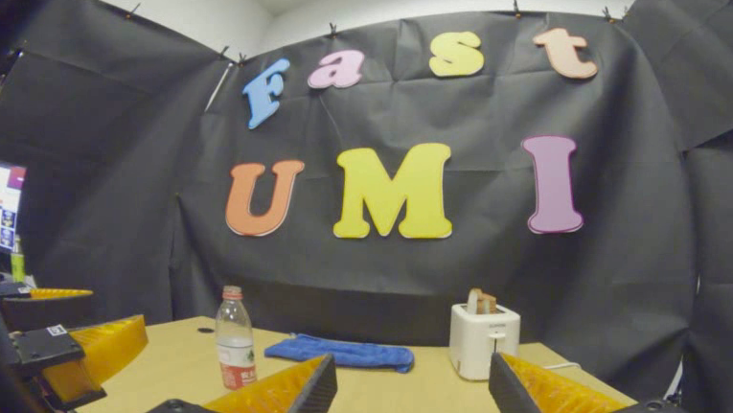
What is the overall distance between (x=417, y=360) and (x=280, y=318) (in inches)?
18.52

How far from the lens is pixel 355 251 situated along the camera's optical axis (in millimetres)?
883

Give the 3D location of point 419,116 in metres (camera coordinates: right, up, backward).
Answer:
(0.164, 0.337, -0.950)

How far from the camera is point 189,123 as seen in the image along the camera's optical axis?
1.25 meters

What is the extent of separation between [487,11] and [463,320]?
4.532 feet

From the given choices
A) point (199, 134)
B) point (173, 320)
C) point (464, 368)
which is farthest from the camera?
point (199, 134)

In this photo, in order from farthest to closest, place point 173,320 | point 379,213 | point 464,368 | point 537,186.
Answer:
point 173,320 > point 379,213 > point 537,186 > point 464,368

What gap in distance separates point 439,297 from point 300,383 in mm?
721

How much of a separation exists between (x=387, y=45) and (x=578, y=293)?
124.3cm

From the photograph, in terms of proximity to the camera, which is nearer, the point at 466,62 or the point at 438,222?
the point at 438,222

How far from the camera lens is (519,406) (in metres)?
0.08

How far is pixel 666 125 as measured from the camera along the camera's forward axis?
0.56 meters

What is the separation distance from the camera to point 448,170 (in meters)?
0.85

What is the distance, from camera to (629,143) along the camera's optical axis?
631 millimetres

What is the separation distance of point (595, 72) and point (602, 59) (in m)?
0.08

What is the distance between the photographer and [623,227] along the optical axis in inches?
23.47

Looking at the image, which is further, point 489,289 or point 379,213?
point 379,213

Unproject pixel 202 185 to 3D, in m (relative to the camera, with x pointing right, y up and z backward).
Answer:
(-0.700, 0.109, -1.157)

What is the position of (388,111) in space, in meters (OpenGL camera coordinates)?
(0.066, 0.368, -0.994)

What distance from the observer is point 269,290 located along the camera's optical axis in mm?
926

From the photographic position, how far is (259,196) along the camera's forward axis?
41.62 inches

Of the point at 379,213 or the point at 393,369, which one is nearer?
the point at 393,369

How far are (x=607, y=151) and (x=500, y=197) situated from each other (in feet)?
1.24
